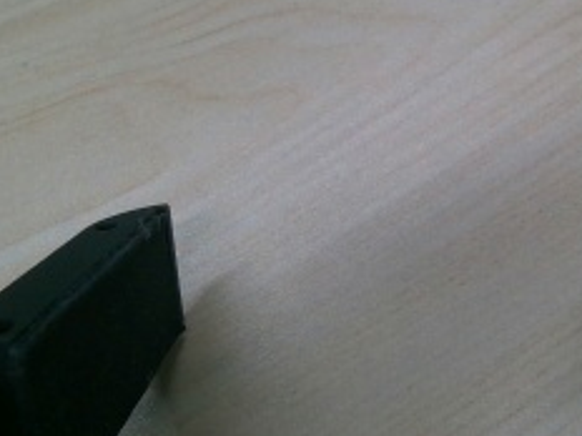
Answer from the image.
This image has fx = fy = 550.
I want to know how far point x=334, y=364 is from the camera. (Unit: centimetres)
9.9 centimetres
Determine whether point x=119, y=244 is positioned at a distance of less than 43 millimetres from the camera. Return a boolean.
false
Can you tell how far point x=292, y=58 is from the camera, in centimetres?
12.9 centimetres
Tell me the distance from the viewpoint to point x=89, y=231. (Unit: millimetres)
83 millimetres
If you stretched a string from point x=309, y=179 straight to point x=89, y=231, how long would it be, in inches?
1.8 inches
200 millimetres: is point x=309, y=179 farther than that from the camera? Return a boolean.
false
